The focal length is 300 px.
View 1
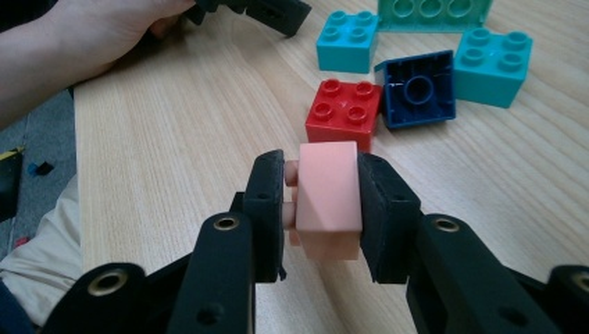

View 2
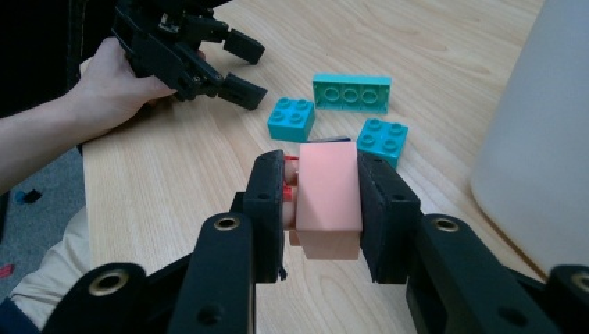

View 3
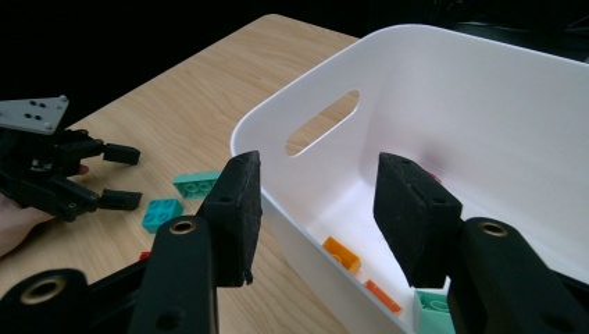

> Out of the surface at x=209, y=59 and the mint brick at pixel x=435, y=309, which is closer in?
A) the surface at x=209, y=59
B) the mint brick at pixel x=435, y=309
B)
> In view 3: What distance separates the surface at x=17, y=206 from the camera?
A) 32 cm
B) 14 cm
A)
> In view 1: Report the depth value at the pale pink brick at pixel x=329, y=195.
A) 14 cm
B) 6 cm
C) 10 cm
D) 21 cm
C)
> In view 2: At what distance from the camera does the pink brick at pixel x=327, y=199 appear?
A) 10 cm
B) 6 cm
A)
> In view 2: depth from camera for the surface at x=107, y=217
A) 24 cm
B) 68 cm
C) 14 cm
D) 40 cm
A)
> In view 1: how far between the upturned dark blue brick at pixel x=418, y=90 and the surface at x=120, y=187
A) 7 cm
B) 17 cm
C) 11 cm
B)
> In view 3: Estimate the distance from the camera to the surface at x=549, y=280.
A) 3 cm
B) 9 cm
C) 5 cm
C)
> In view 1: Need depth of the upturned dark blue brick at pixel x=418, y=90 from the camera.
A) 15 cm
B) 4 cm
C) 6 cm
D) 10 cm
A)
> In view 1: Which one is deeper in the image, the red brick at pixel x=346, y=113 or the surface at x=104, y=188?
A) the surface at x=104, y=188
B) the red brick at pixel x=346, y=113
A)
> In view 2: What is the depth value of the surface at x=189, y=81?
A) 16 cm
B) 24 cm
B)
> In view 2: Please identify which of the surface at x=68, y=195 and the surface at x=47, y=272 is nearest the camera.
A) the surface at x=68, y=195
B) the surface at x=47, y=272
B)
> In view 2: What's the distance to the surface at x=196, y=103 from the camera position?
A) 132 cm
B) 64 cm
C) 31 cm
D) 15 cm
C)
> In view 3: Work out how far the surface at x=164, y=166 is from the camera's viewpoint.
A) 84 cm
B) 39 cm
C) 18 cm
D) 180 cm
B)
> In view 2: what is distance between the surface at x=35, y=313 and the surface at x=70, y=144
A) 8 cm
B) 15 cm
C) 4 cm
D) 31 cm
B)
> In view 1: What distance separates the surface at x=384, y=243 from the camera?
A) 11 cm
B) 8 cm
B)
